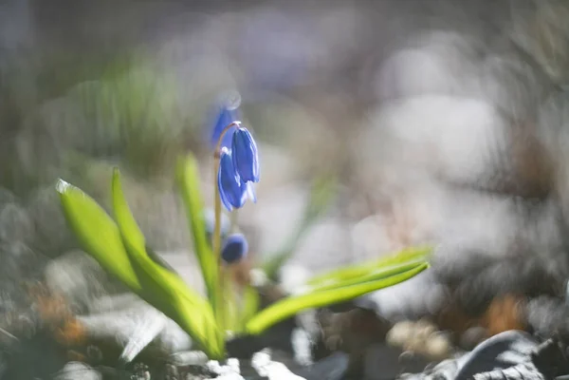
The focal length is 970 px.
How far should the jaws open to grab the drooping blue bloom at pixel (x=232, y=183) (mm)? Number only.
8
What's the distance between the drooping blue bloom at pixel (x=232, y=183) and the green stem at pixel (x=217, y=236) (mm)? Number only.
17
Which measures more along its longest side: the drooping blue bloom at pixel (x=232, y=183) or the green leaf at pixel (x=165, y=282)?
green leaf
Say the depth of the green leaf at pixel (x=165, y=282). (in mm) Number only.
247
